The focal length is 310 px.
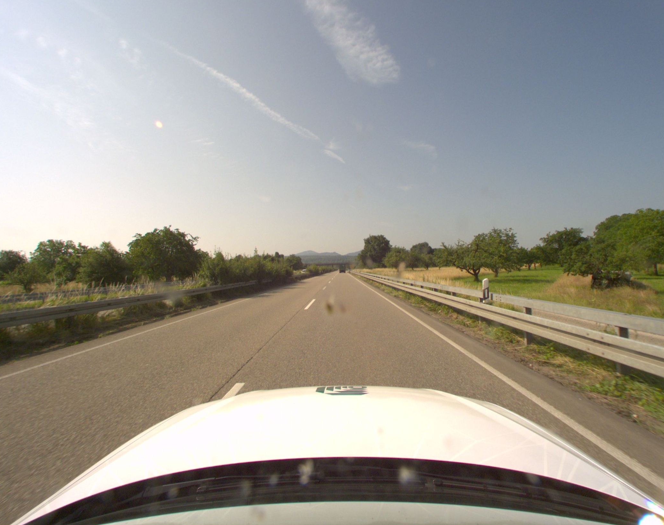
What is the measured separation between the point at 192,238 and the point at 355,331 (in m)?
52.0

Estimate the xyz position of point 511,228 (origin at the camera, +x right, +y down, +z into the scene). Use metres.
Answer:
(44.29, -8.31, 76.16)

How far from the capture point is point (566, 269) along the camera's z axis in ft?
85.2

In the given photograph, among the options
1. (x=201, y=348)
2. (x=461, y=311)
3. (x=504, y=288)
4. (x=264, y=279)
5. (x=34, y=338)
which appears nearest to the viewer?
(x=201, y=348)

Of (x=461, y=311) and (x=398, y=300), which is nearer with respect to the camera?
(x=461, y=311)

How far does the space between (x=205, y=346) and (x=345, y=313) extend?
537cm

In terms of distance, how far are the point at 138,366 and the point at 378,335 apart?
465 cm

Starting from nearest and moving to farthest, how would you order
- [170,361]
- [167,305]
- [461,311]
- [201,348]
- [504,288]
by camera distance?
1. [170,361]
2. [201,348]
3. [461,311]
4. [167,305]
5. [504,288]

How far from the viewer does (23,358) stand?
5.74 metres

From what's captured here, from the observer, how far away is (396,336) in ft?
22.7

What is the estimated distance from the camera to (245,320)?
9.41 metres

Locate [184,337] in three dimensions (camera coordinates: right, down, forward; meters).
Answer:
(-3.42, 1.71, 7.25)

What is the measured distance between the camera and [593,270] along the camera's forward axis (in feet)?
79.2

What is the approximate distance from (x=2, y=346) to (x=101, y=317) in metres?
2.87

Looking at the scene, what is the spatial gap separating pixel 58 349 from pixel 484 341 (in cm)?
872

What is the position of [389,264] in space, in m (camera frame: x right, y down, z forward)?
(14.71, 0.62, 78.63)

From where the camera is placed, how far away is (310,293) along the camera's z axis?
20.0 meters

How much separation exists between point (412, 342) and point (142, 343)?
18.6 ft

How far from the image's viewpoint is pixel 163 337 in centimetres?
726

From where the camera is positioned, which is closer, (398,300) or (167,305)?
(167,305)

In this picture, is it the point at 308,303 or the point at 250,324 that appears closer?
the point at 250,324

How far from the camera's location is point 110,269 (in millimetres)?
46293

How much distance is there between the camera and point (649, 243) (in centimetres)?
3551
